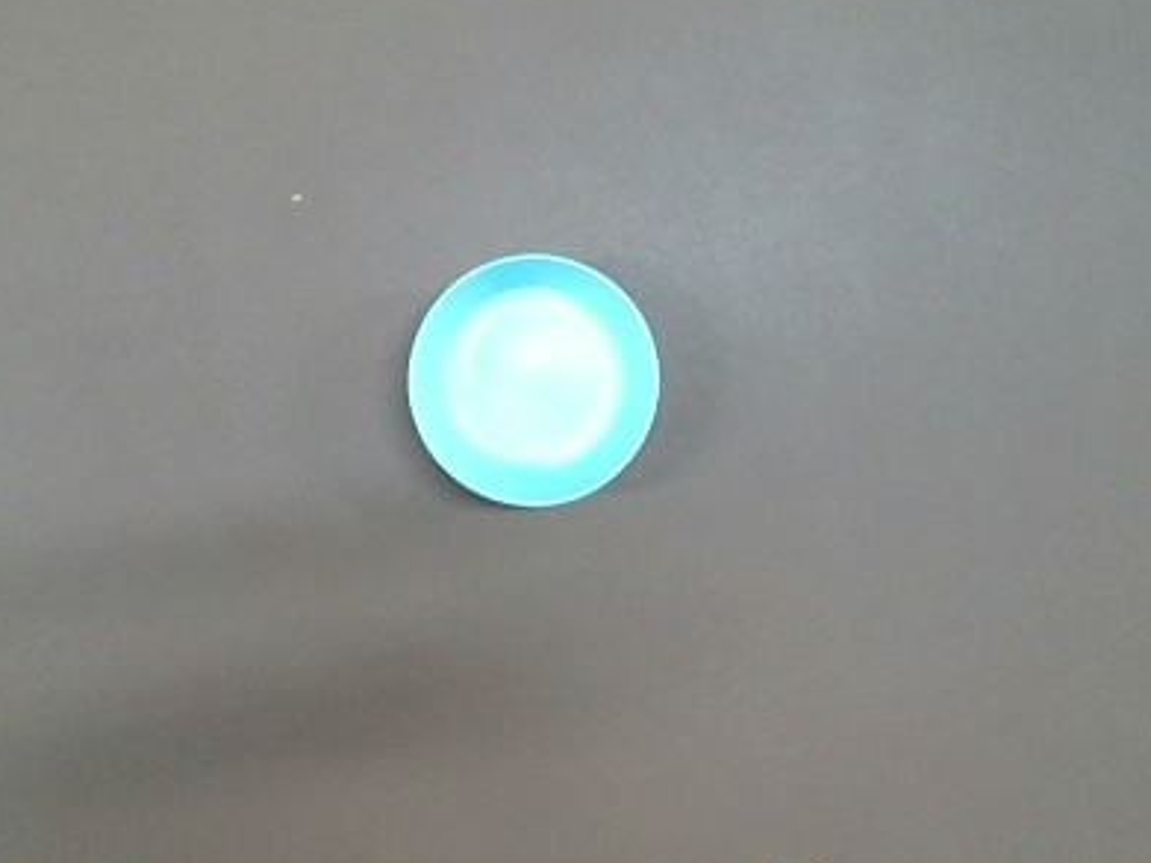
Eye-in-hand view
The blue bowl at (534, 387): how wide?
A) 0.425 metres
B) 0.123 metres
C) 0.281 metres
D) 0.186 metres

B)

